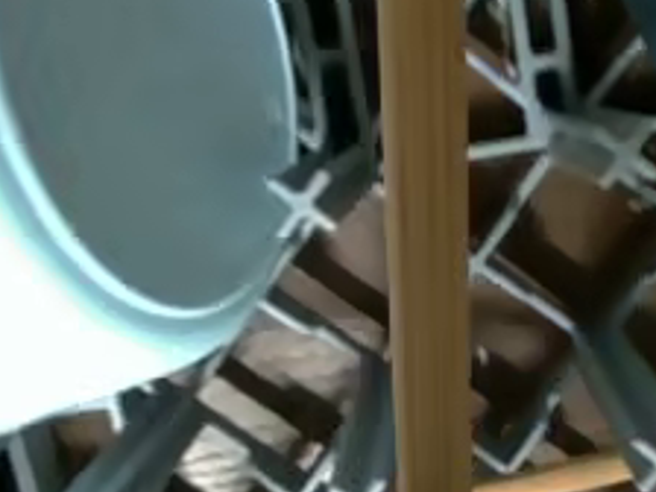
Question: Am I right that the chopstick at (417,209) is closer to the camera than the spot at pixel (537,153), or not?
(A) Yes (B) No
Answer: A

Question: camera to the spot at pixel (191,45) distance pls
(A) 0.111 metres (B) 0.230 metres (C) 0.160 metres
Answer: C

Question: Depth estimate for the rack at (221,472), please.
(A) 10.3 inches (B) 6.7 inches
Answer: A

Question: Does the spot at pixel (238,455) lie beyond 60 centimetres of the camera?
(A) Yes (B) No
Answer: B

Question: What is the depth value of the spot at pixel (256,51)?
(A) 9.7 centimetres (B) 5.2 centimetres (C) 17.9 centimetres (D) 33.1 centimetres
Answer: C

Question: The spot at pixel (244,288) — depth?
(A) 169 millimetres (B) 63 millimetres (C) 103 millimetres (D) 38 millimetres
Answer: A

